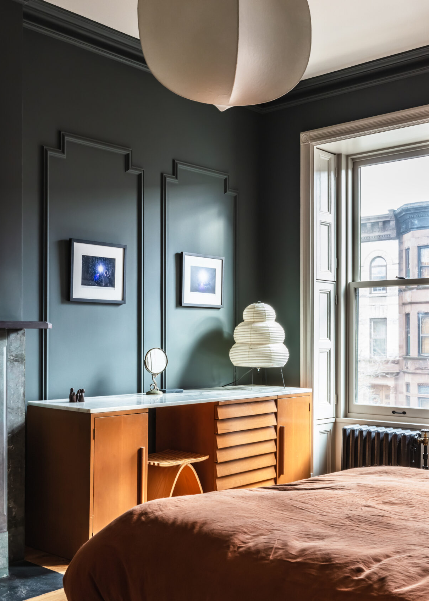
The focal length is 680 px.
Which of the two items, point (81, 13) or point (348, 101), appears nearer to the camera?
point (81, 13)

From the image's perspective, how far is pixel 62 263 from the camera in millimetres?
3847

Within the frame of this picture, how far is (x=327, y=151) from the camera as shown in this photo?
5.05 meters

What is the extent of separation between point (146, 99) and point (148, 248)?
94cm

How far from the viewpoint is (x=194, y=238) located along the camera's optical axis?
15.2ft

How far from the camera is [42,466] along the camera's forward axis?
3.45 m

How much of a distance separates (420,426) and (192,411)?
1.62m

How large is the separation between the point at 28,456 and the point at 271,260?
243 cm

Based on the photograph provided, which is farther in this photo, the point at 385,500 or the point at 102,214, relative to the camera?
the point at 102,214

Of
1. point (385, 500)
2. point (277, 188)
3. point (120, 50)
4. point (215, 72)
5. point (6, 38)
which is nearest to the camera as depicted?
point (215, 72)

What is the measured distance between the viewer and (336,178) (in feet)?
16.7

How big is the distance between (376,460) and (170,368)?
152 centimetres

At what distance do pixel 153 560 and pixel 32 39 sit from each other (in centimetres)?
301

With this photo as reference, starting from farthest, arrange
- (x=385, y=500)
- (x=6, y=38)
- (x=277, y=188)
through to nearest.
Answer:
(x=277, y=188) > (x=6, y=38) > (x=385, y=500)

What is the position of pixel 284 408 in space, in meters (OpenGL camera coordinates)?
(0.45, -0.70, -4.33)

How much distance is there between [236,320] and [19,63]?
2251 mm

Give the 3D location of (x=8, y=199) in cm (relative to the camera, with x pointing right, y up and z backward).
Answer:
(-102, 50, -346)

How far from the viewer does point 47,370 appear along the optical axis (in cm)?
371

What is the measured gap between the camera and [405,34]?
4.21 meters

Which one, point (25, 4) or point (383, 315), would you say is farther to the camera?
point (383, 315)

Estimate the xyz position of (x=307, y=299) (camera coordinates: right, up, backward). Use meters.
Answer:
(0.66, 0.01, -4.88)

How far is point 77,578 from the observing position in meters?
1.98

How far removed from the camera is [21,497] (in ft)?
11.0
